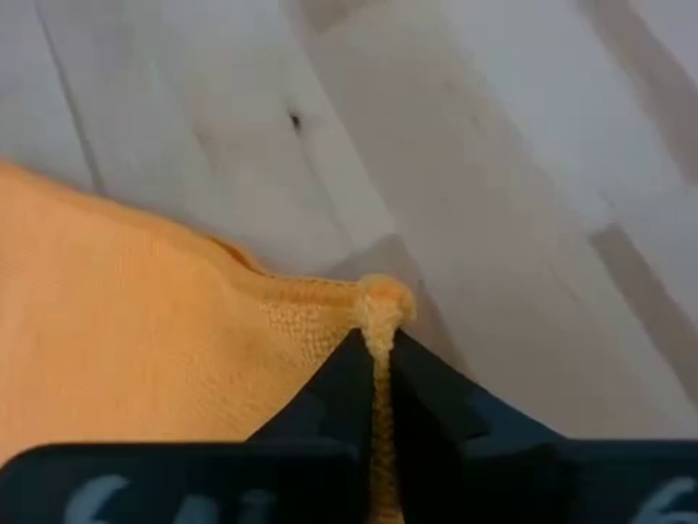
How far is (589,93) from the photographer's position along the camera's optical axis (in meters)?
0.131

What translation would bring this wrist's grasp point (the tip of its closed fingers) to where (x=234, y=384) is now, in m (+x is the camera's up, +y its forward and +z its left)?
(-0.014, 0.018, 0.037)

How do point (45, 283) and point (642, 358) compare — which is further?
point (45, 283)

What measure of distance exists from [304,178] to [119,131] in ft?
0.234

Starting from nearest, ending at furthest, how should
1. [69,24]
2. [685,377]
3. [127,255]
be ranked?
[685,377] < [127,255] < [69,24]

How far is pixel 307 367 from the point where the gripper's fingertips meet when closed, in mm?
21

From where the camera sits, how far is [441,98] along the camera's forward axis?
0.141 meters

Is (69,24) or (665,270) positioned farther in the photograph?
(69,24)

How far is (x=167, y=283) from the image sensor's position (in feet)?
0.453

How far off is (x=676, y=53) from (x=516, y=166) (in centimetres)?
5.0

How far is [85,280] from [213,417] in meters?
0.061

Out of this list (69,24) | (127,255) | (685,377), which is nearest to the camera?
(685,377)

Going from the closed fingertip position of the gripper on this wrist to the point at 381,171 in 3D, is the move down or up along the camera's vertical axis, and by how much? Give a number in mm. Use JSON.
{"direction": "up", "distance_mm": 47}

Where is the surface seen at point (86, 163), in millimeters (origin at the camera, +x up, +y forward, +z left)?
(35, 163, 93)

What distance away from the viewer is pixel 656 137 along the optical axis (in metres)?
0.126

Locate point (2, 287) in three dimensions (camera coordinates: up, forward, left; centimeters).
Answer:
(-0.9, 15.1, 11.6)

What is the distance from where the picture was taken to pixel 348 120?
14.7cm

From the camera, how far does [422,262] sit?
0.134 m

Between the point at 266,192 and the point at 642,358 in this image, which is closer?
the point at 642,358

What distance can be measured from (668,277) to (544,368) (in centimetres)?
3.8

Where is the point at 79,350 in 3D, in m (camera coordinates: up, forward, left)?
(-0.027, 0.142, 0.084)

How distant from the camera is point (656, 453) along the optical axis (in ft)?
0.116

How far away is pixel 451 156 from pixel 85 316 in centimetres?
12.2

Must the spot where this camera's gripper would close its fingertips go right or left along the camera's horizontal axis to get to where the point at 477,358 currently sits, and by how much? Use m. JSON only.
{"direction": "right", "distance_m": 0.029}

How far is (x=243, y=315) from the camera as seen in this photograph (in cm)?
13.0

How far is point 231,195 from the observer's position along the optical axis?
0.150 metres
